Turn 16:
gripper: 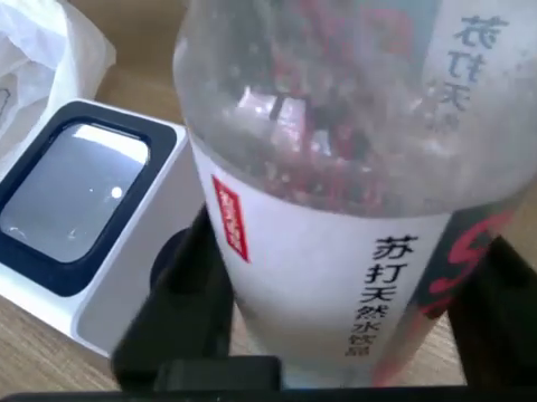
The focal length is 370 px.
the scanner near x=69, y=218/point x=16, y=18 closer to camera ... the scanner near x=69, y=218
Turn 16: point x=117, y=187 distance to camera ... 18.4 centimetres
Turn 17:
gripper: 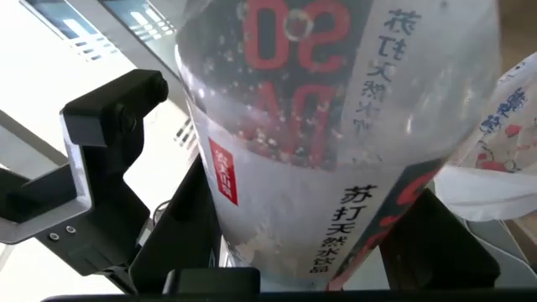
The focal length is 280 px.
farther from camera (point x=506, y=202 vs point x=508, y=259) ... point x=508, y=259
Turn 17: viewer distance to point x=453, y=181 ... 50.0 centimetres
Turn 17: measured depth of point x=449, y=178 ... 50.3 centimetres
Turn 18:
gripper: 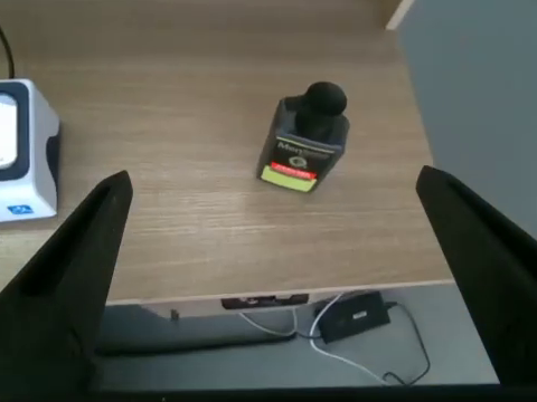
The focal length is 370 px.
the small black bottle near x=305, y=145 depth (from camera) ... 31.0 centimetres
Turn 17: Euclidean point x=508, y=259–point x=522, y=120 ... 76.6 centimetres
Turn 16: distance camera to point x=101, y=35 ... 32.0 centimetres
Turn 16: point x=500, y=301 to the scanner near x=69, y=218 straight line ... 18.3 centimetres
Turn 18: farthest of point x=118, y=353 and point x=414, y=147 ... point x=118, y=353
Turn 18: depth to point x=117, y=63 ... 41.5 centimetres
